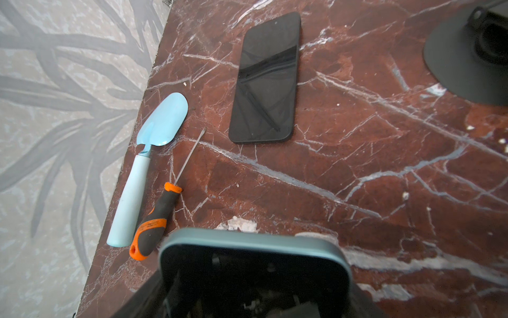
Check whether the end effector's approach axis comes within 2 centimeters of the phone at (262, 122). Yes or no?
Answer: No.
What's the remaining forward stroke to the phone at (262, 122)? Measure in cm. A rough figure will do. Digits only.
Answer: 12
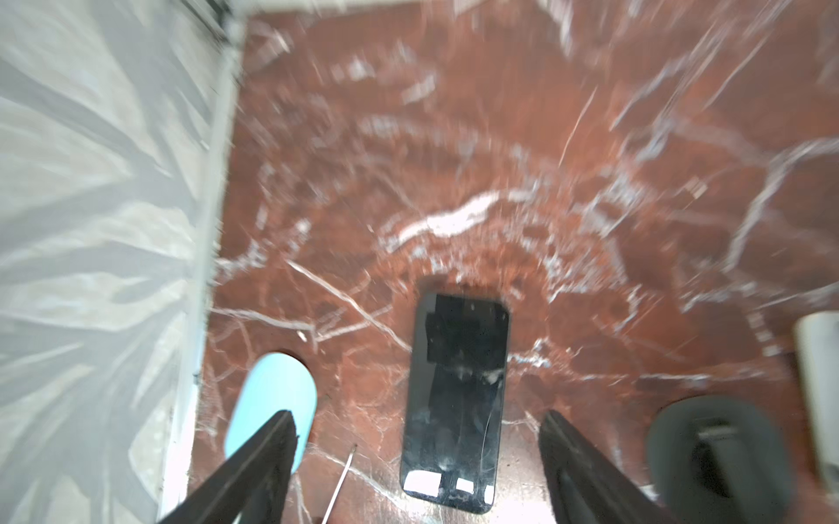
What's the remaining forward stroke to the dark phone at (459, 359)? Measure in cm. A rough figure will do. Digits only.
Answer: 11
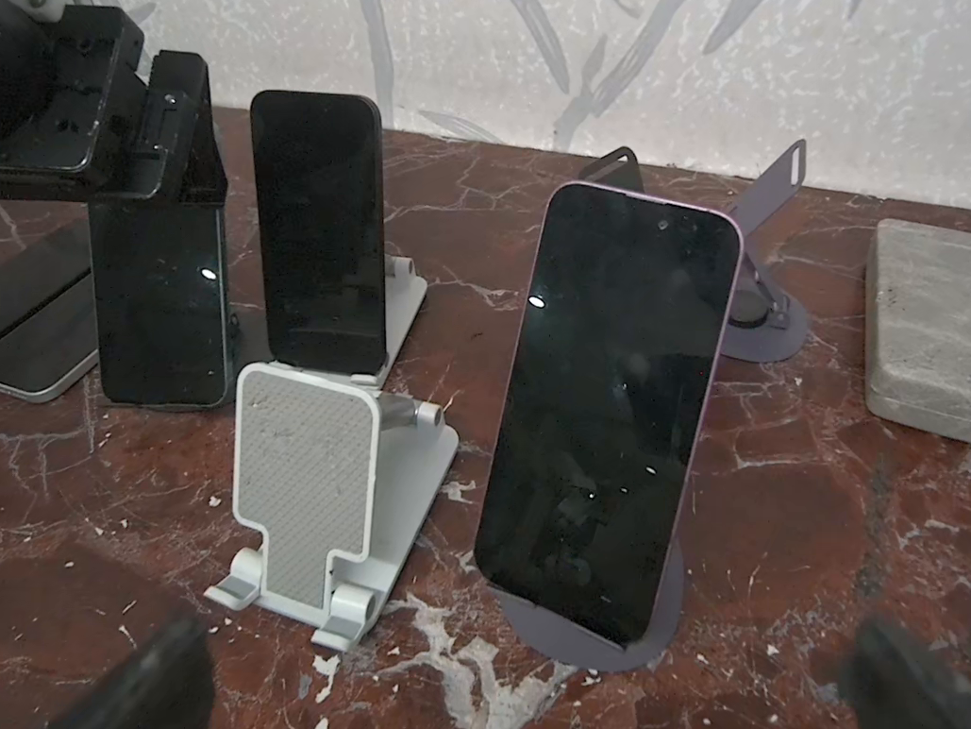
What's the remaining forward stroke to the black phone at (623, 322)? Measure in cm. A rough figure will do. Digits only.
Answer: 13
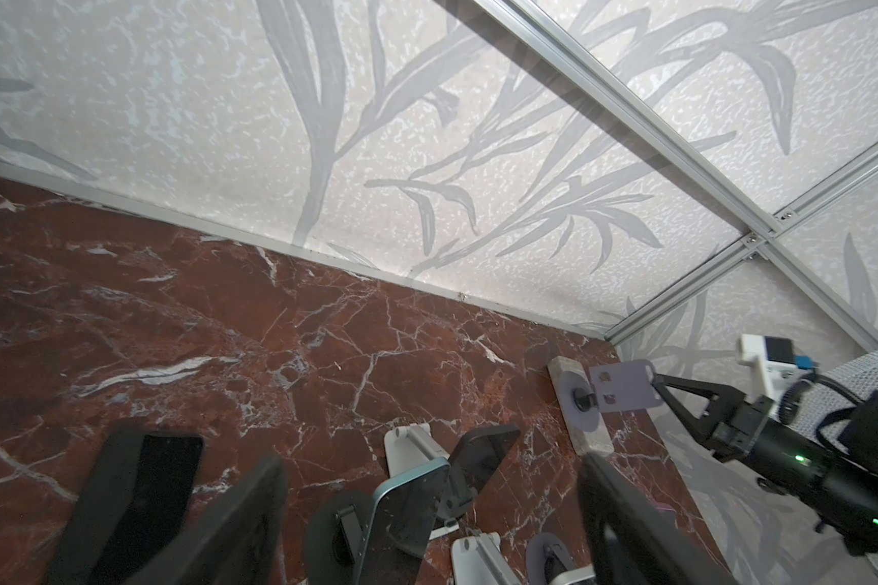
What's the remaining forward stroke to the grey stand at (480, 564)? Measure in cm. A rough figure will do. Digits only.
Answer: 13
